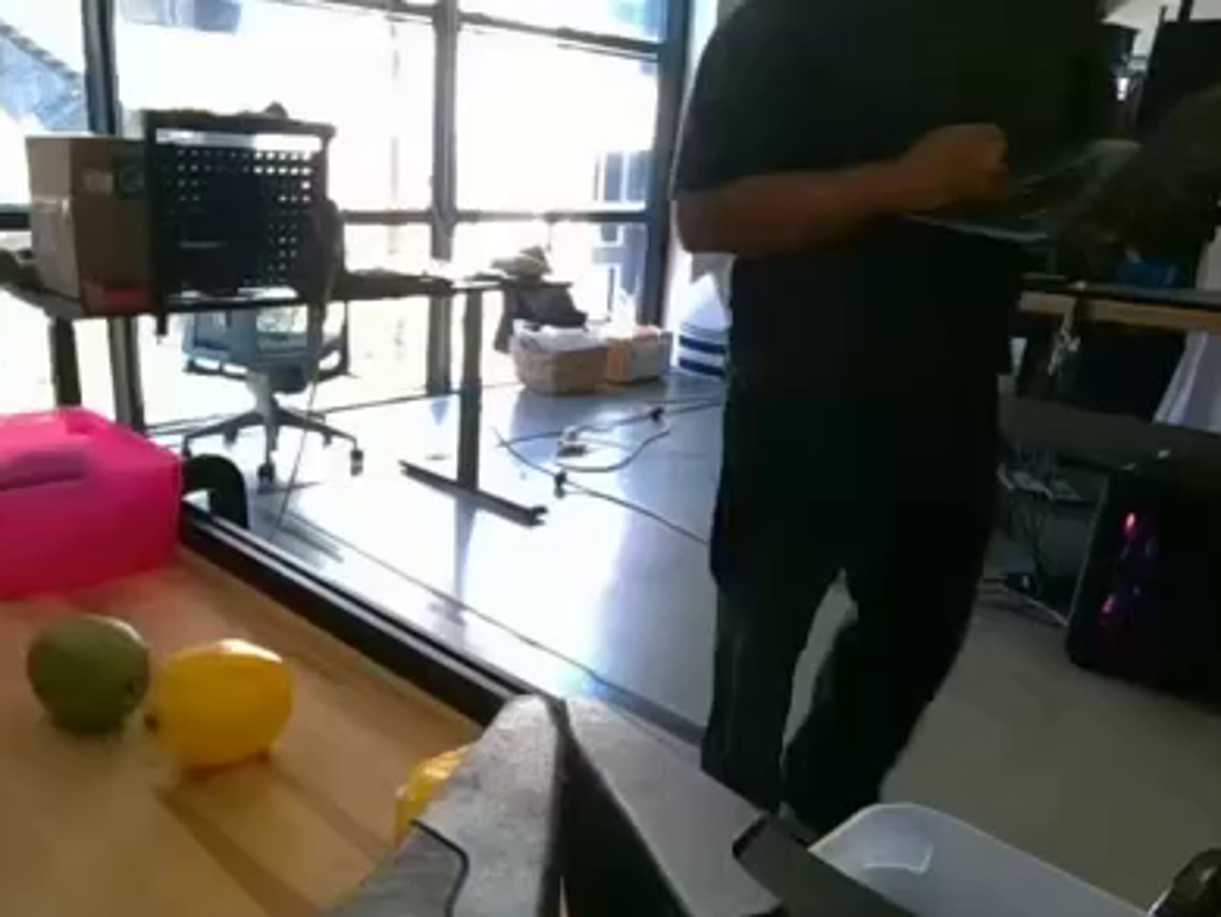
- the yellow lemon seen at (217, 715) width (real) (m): 0.056
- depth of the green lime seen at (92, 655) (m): 0.436
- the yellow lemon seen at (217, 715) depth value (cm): 40.5
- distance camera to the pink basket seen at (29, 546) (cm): 56.5
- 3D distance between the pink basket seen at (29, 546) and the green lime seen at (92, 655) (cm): 16.2
